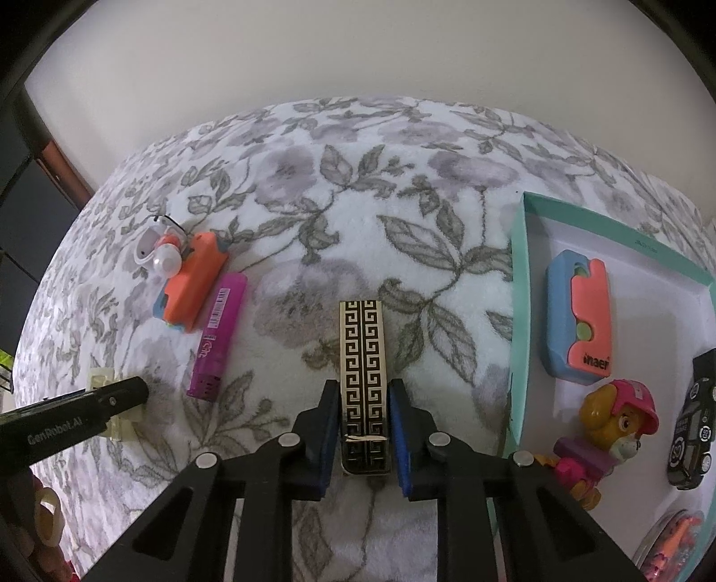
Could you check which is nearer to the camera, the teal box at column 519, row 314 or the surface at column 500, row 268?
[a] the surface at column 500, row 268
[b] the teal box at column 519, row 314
b
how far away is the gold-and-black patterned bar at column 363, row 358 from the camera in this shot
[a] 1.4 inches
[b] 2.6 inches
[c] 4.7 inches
c
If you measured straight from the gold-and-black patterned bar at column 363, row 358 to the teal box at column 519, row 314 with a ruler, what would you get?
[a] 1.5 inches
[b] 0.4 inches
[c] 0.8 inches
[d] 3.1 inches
d
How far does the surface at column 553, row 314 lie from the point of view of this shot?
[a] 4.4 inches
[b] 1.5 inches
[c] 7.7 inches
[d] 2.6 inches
a
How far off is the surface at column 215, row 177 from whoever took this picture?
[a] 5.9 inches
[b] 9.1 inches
b
